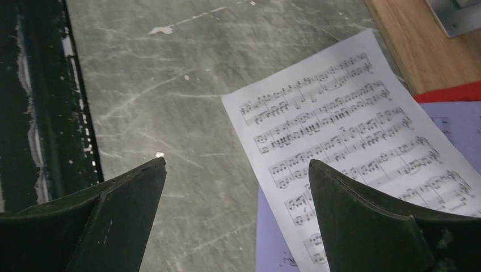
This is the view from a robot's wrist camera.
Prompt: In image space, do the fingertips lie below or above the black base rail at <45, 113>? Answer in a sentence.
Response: In the image, the fingertips are below the black base rail at <45, 113>.

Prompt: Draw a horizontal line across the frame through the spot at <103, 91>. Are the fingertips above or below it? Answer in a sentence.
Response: The fingertips appear below the spot at <103, 91> in the frame.

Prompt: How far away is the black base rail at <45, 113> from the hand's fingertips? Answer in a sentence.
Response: I estimate 31.0 cm.

